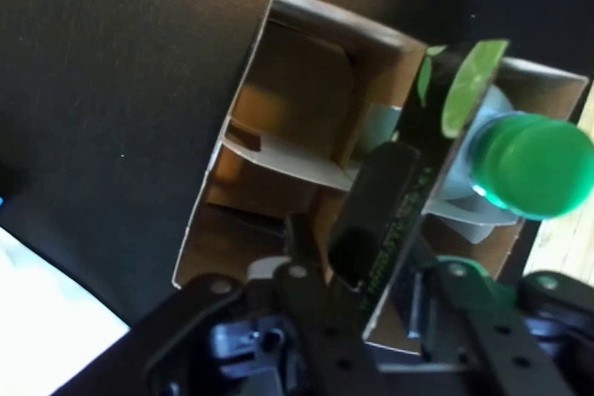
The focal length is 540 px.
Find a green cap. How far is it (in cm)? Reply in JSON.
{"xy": [535, 158], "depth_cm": 13.1}
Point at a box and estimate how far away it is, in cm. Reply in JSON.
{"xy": [324, 93], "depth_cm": 29.4}
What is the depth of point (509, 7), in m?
0.29
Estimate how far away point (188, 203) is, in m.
0.31
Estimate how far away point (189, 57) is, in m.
0.29
